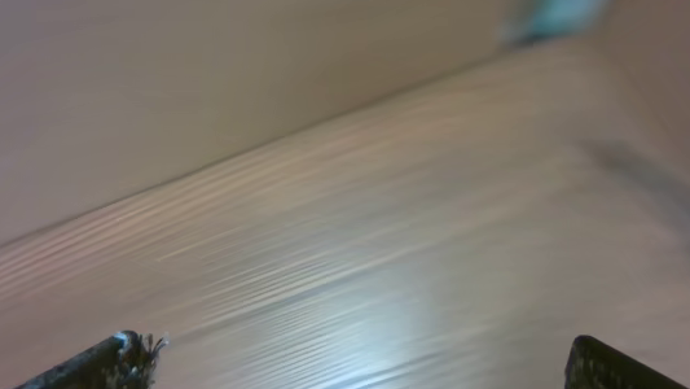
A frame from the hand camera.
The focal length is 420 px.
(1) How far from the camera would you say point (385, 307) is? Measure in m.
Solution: It's roughly 0.373 m from the lens.
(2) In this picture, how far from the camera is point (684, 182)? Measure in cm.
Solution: Close to 35.0 cm.
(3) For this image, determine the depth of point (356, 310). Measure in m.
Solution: Around 0.377 m.
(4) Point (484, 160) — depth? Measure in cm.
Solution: The camera is 41.4 cm from point (484, 160).
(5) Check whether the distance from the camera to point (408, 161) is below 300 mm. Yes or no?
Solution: no
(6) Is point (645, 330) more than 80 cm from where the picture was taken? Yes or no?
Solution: no
